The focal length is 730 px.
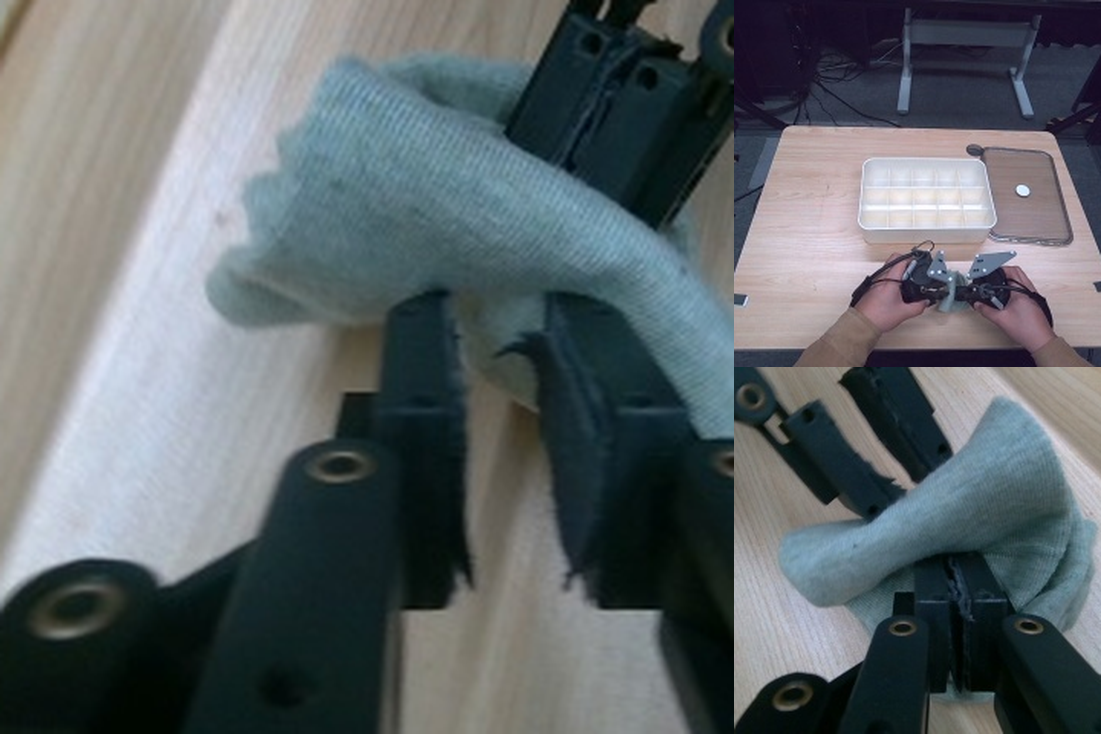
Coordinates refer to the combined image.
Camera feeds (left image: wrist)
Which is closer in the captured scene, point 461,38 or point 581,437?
point 581,437

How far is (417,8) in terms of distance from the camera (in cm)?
15.9

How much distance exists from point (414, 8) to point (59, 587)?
14.0cm

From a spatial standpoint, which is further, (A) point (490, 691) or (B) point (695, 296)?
(A) point (490, 691)

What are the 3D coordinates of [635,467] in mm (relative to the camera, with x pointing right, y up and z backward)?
(28, -10, -73)

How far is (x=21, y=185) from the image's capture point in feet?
0.51

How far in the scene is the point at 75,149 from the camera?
158 millimetres

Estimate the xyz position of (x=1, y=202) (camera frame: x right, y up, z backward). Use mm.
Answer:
(-73, 33, -156)

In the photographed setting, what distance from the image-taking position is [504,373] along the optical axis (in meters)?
0.10

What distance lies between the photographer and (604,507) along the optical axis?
75mm

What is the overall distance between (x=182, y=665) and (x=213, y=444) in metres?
0.07

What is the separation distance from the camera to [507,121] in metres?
0.10

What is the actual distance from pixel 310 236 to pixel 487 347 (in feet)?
0.10

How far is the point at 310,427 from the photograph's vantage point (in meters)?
0.13

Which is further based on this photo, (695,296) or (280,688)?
(695,296)

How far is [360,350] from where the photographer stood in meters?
0.14
